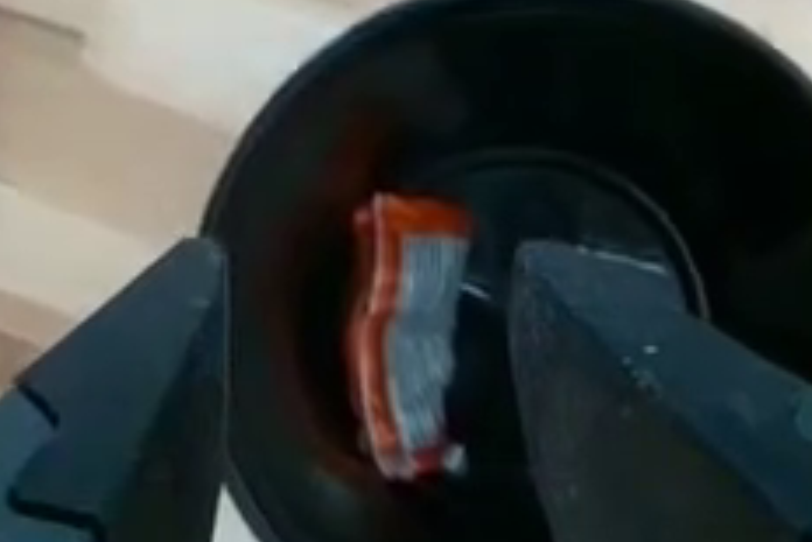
Q: Work out how long the red bar located at (404,347) is. I need it in centimeters. Leave out the unit.
A: 8.2
Q: Width across the red bar located at (404,347), please. I need it in centimeters. Leave out the unit.
A: 3.2
Q: Find the distance between the black basket located at (719,155) and the camera. I need it in centimeters. Leave out the unit.
A: 29.5
Q: Not the pixel distance, the real one: how far is the black basket located at (719,155) from the red bar located at (404,347) (centimeters)? Leave out the unit.
A: 10.4
